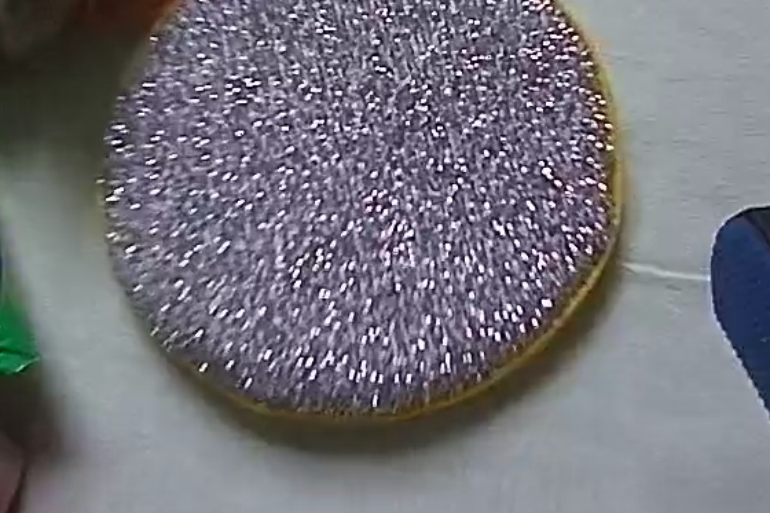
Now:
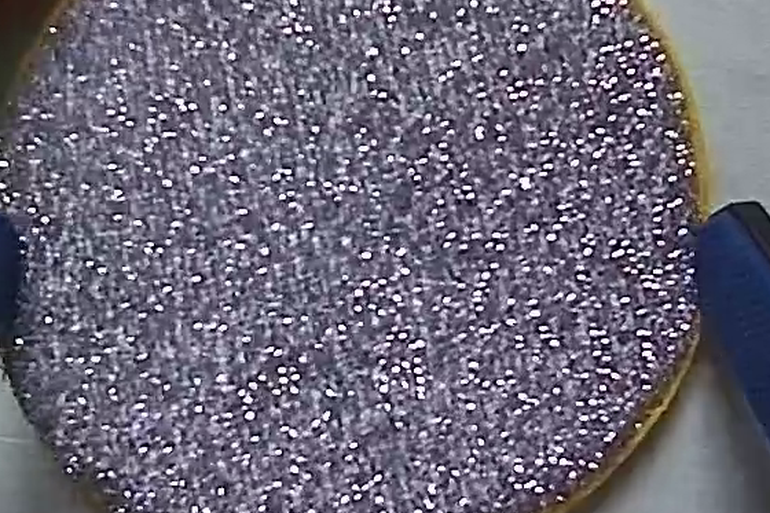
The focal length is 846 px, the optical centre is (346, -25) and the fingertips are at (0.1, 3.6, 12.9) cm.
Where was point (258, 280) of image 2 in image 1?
[302, 193]
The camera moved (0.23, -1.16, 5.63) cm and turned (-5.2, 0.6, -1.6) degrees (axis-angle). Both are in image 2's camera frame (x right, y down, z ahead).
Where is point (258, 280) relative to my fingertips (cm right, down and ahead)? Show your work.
In image 1: (302, 193)
Lens distortion: large, but it mostly cancels out here
Corrected for the turn = (302, 193) rotated by (5.2, -0.6, 1.6) degrees = (289, 111)
Disparity in y = 111 − 280 = -169 px
Pixels from centre = 111 − (-25) = 136 px
Depth = (focal length × move down − pixels from centre × move ahead) ÷ disparity = (846 × (-1.16) − 136 × 5.63) ÷ (-169) = (-981.36 − 765.68) ÷ (-169) = -1747.04 ÷ (-169) = 10.3 cm
Right of the camera ≈ -1.1 cm
Down from the camera ≈ 4.0 cm
From the fingertips = (right, down, depth) − fingertips = (-1.1, 4.0, 10.3) − (0.1, 3.6, 12.9) = (-1.2, 0.4, -2.6) cm
Between the fingers? maybe
